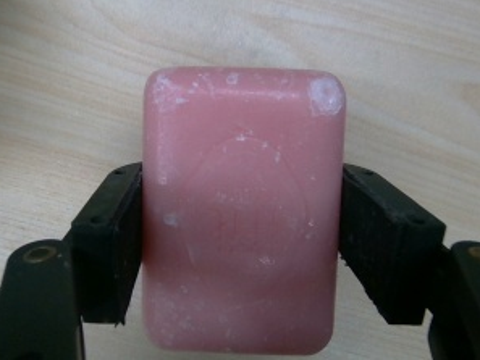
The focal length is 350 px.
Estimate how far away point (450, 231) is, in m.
0.139
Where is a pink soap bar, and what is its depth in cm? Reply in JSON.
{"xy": [244, 123], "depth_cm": 8.2}
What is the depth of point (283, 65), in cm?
13.8
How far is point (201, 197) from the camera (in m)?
0.083
